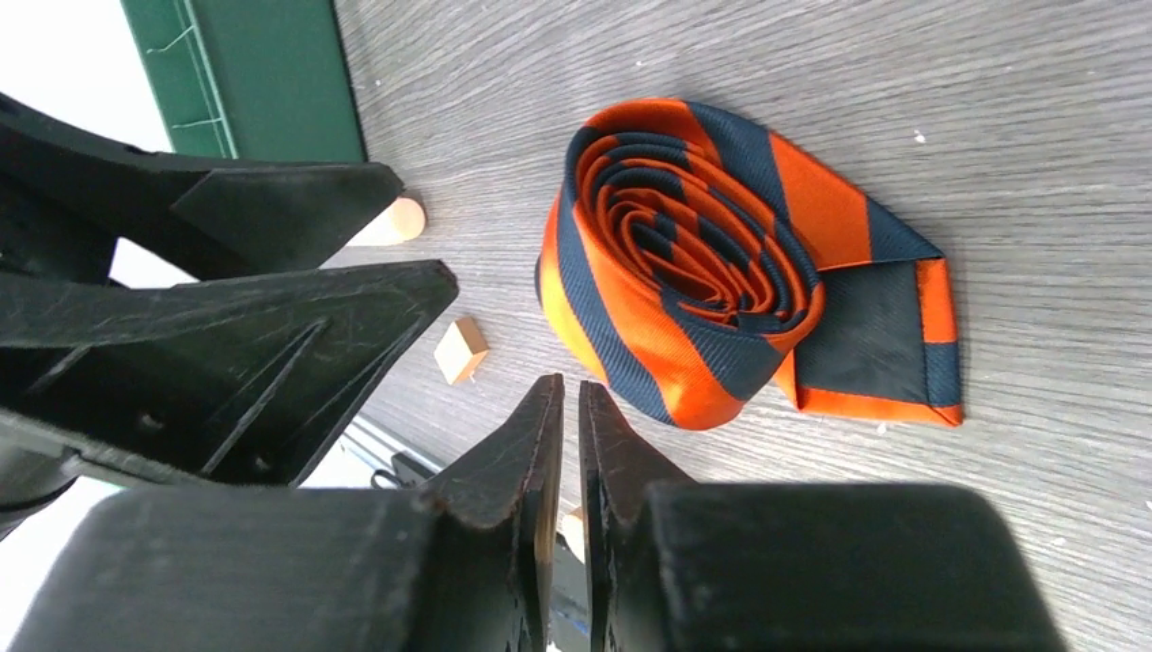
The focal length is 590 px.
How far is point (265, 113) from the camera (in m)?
0.350
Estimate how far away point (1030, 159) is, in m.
0.133
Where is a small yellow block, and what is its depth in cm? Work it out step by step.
Position in the image: (462, 349)
Endpoints: (448, 328), (472, 371)
Span in pixels = √((472 − 448)² + (371 − 328)²) = 49 px
Actual span ≈ 3.1 cm
Depth = focal length × actual span / span in pixels = 590 × 3.1 / 49 = 37.3 cm
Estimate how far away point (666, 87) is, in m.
0.202
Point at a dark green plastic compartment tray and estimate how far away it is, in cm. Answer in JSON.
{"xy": [242, 57], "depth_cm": 33.5}
